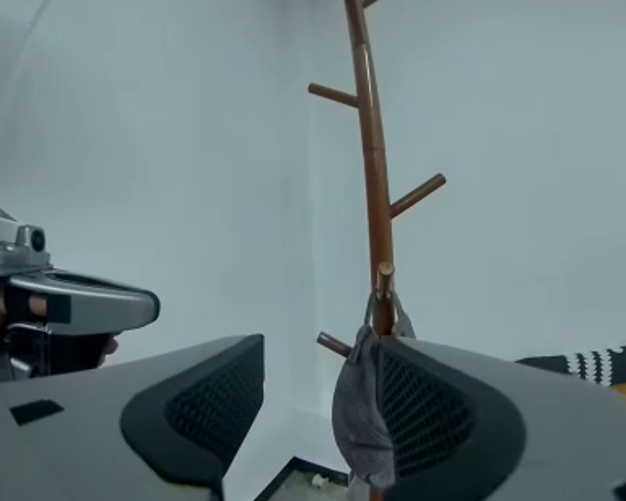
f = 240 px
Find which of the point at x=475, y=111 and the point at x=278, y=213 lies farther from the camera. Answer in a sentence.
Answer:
For the point at x=475, y=111 versus the point at x=278, y=213, the deeper object is the point at x=278, y=213.
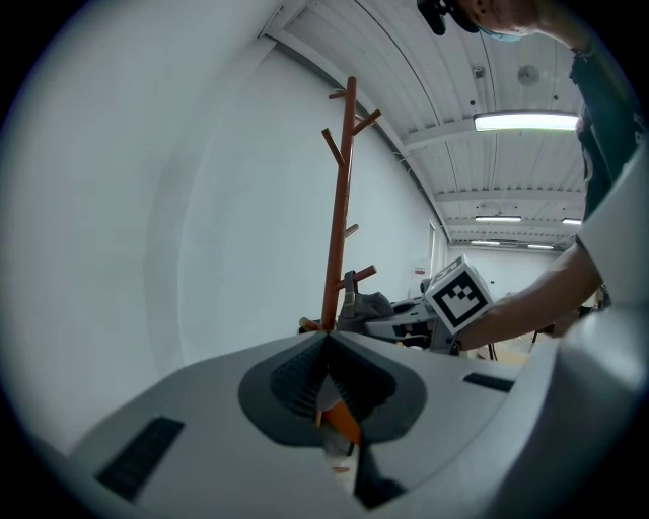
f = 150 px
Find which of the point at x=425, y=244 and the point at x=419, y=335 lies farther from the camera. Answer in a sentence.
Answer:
For the point at x=425, y=244 versus the point at x=419, y=335, the deeper object is the point at x=425, y=244.
